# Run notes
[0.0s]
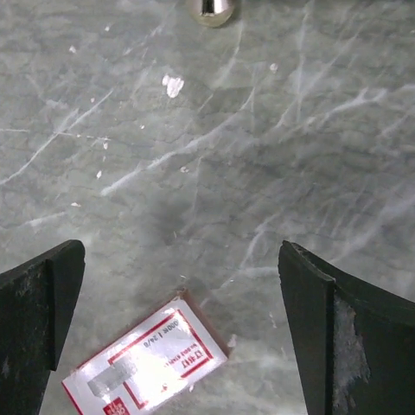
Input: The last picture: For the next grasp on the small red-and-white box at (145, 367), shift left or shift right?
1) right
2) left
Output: 2) left
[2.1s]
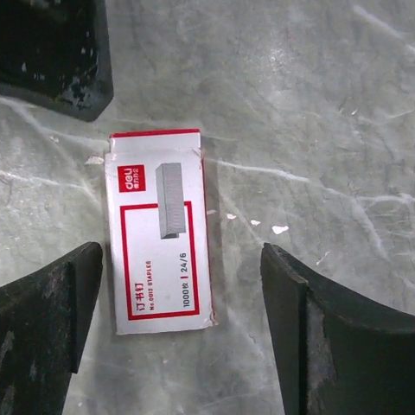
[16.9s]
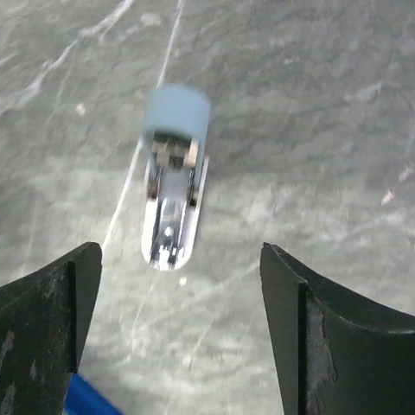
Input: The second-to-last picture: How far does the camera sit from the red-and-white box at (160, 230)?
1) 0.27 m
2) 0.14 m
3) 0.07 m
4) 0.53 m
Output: 2) 0.14 m
